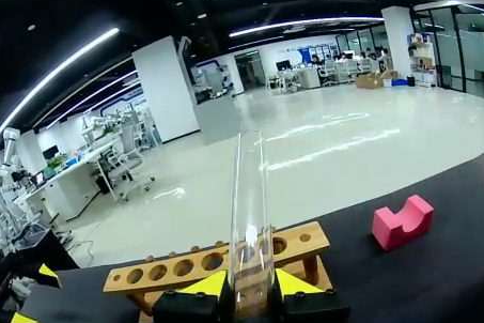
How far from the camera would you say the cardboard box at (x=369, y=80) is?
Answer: 480.2 cm
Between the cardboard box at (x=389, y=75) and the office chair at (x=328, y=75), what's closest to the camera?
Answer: the cardboard box
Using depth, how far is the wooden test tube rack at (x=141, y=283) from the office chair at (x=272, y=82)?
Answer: 654.0 cm
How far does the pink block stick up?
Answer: 3.8 cm
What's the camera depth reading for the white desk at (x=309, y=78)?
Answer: 568.2 cm
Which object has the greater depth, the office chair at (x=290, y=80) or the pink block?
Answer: the office chair
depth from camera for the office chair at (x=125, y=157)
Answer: 276.9 cm
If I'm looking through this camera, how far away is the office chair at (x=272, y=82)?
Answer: 590.1 cm
